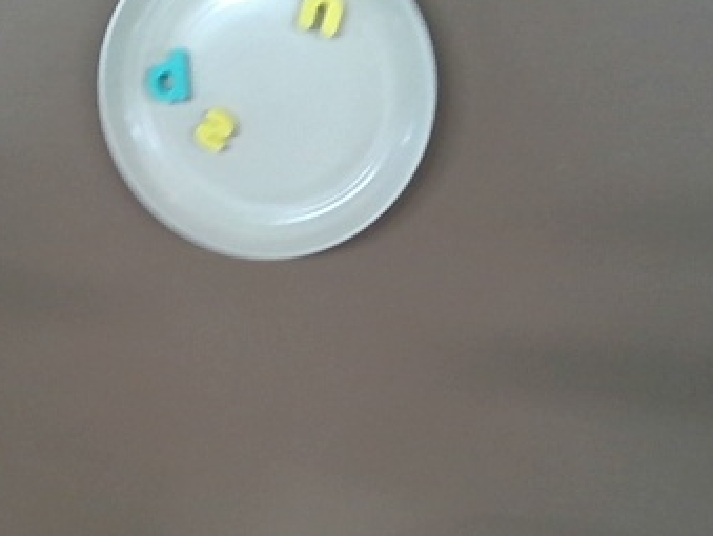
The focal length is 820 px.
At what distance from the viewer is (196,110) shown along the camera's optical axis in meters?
0.499

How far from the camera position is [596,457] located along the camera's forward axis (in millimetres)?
557

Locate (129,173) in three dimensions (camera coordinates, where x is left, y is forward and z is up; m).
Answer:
(0.142, 0.495, 0.059)

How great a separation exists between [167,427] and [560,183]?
31.5cm

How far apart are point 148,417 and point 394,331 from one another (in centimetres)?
19.1

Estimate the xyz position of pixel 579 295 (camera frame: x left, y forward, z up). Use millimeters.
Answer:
(-136, 524, -17)

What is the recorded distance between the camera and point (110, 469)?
1.949 feet

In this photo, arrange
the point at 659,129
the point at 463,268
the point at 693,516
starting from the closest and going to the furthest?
the point at 659,129 < the point at 463,268 < the point at 693,516

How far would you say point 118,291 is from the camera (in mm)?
548

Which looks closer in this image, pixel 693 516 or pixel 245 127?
pixel 245 127

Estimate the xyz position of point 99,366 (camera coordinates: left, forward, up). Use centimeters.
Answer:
(18.5, 56.7, -7.1)

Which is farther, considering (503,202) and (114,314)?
(114,314)

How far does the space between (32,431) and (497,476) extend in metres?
0.340

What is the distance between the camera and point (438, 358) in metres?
0.544

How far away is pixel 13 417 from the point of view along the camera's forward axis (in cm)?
58.6

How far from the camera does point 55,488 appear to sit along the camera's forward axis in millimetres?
603

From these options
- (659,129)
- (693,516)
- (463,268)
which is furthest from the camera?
(693,516)

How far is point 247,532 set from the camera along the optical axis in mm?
600

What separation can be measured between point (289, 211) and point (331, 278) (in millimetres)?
54

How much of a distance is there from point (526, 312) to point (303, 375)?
0.497ft

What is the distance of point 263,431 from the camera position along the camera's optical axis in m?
0.573

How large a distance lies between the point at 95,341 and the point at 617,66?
37.9 cm

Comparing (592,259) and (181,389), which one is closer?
(592,259)
